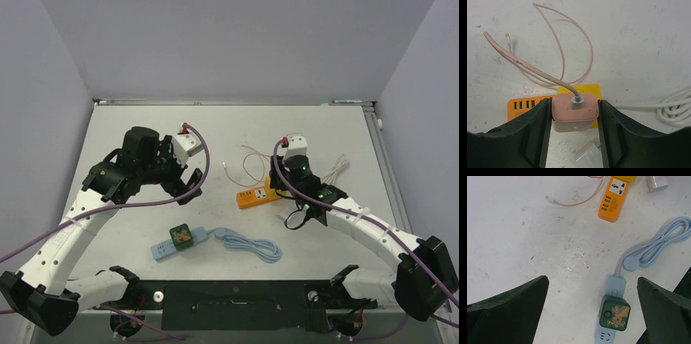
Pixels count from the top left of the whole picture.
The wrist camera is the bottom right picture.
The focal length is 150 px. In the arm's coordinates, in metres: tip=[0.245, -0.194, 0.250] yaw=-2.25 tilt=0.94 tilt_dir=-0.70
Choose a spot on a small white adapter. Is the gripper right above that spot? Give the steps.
Small white adapter: at (657, 182)
Going straight down, the gripper lands at: (593, 273)
Offset right in the image ≈ 0.155 m
Offset up in the image ≈ 0.224 m
Image right, in the arm's axes = (cos(yaw), sin(yaw)) = (cos(-2.25), sin(-2.25)) = (-0.628, -0.778)
Image up, in the arm's axes = (-sin(yaw), cos(yaw)) = (0.778, -0.628)
Move = offset right * image right + offset up * image up = 0.155 * (-0.628, -0.778) + 0.224 * (0.778, -0.628) = (0.077, -0.261) m
New position = tip + move = (0.245, -0.194) + (0.077, -0.261) = (0.322, -0.455) m
Distance to move = sqrt(0.077^2 + (-0.261)^2) = 0.272 m
Lined up (within 0.02 m)? 0.272 >= 0.02, so no
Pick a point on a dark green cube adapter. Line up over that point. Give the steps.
Dark green cube adapter: at (614, 312)
Going straight down, the gripper lands at: (593, 273)
Offset right in the image ≈ 0.044 m
Offset up in the image ≈ -0.076 m
Image right, in the arm's axes = (cos(yaw), sin(yaw)) = (cos(-2.25), sin(-2.25)) = (-0.628, -0.778)
Image up, in the arm's axes = (-sin(yaw), cos(yaw)) = (0.778, -0.628)
Move = offset right * image right + offset up * image up = 0.044 * (-0.628, -0.778) + (-0.076) * (0.778, -0.628) = (-0.087, 0.013) m
New position = tip + move = (0.245, -0.194) + (-0.087, 0.013) = (0.158, -0.181) m
Distance to move = sqrt((-0.087)^2 + 0.013^2) = 0.088 m
Lined up before moving (within 0.02 m)? 0.088 >= 0.02, so no
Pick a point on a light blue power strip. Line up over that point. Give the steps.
Light blue power strip: at (617, 284)
Going straight down, the gripper lands at: (593, 273)
Offset right in the image ≈ 0.057 m
Offset up in the image ≈ -0.026 m
Image right, in the arm's axes = (cos(yaw), sin(yaw)) = (cos(-2.25), sin(-2.25)) = (-0.628, -0.778)
Image up, in the arm's axes = (-sin(yaw), cos(yaw)) = (0.778, -0.628)
Move = offset right * image right + offset up * image up = 0.057 * (-0.628, -0.778) + (-0.026) * (0.778, -0.628) = (-0.056, -0.028) m
New position = tip + move = (0.245, -0.194) + (-0.056, -0.028) = (0.189, -0.222) m
Distance to move = sqrt((-0.056)^2 + (-0.028)^2) = 0.063 m
Lined up before moving (within 0.02 m)? 0.063 >= 0.02, so no
